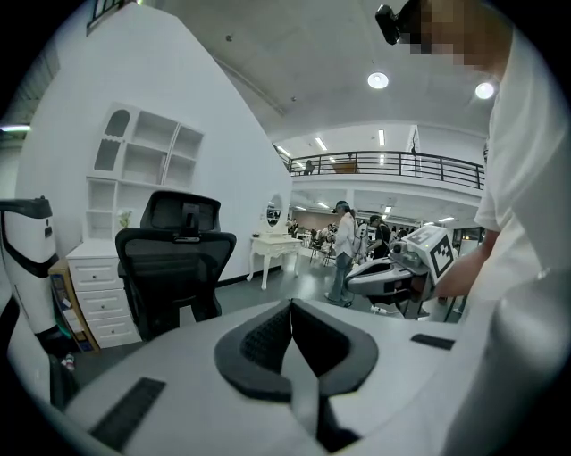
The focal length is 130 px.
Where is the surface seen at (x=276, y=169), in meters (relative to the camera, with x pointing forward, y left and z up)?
(2.418, 0.171, 1.098)

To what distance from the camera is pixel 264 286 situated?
6.560 feet

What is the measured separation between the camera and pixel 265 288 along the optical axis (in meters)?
2.01

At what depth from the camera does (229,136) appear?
60.33 inches

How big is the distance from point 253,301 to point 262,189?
5.679 ft

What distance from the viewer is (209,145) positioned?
1.36 meters

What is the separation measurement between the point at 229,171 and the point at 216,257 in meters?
1.45

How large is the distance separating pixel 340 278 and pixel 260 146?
96.91 inches

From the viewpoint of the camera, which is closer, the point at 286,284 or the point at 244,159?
the point at 244,159

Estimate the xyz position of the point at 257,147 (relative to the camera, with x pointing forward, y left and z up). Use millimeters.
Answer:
(1966, 452, 1302)

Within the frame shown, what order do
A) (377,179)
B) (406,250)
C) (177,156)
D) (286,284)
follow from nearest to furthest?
(406,250), (177,156), (286,284), (377,179)

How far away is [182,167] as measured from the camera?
1117 millimetres

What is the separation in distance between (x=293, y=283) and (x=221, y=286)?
4.105 feet

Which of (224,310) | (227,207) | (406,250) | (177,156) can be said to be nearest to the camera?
(406,250)

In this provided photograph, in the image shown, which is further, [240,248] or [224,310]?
[240,248]

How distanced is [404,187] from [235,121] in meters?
4.05

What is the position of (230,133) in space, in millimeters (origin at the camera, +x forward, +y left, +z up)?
(1539, 746, 1288)

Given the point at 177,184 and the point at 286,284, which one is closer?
the point at 177,184

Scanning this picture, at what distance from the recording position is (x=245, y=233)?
207.1cm

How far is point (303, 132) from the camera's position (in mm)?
5394

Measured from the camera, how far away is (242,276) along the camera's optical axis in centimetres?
214.5

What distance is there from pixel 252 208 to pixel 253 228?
1.070 feet

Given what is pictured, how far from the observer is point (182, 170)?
44.30 inches
